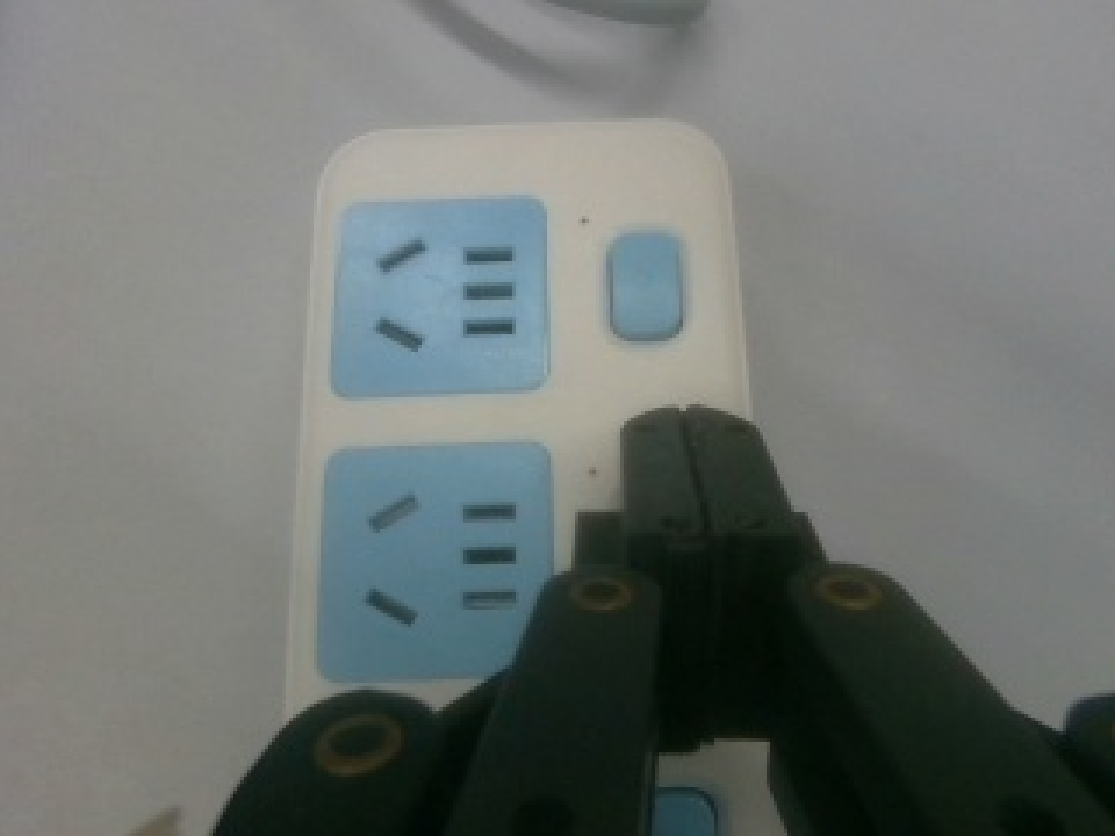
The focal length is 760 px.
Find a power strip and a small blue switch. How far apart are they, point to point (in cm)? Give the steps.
Power strip: pixel (524, 158), depth: about 12.8 cm
Small blue switch: pixel (649, 283), depth: about 12.1 cm
Offset across the image: about 3.1 cm
Depth offset = 12.8 - 12.1 = 0.7 cm
Distance = sqrt(offset across the image^2 + depth offset^2) = sqrt(3.1^2 + 0.7^2) = 3.2 cm
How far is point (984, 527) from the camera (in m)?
0.142
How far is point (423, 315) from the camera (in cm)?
12.1
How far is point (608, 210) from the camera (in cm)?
12.6
